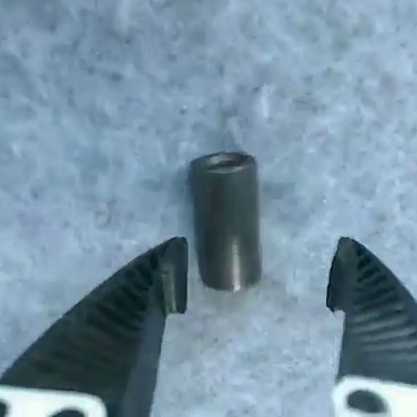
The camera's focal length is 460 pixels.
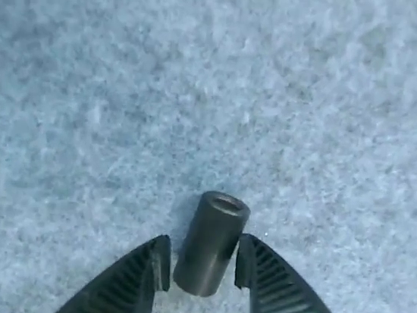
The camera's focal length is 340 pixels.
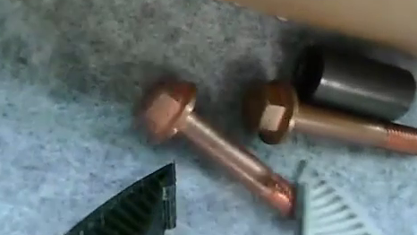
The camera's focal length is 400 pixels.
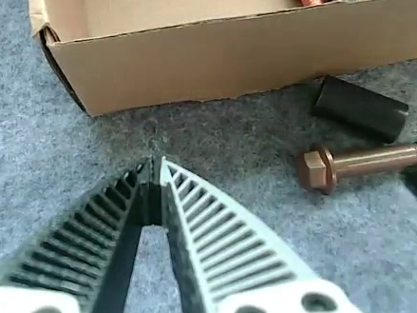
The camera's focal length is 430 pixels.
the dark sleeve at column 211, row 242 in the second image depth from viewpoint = 4 in.
